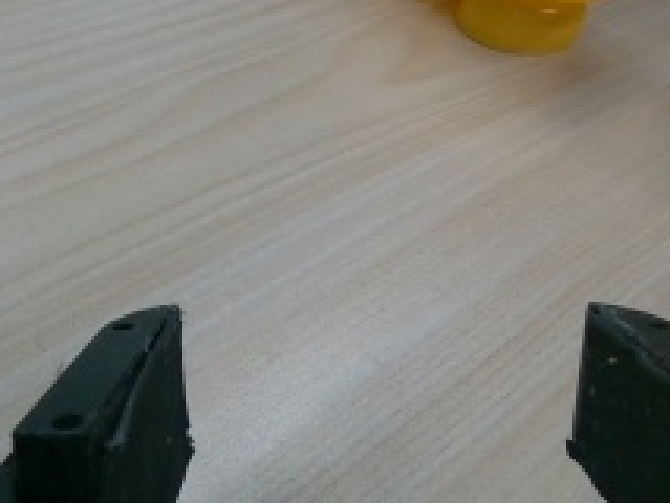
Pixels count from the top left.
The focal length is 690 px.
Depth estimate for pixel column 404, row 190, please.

199 mm

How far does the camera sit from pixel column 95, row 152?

180 mm

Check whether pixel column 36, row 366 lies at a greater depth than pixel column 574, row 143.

No

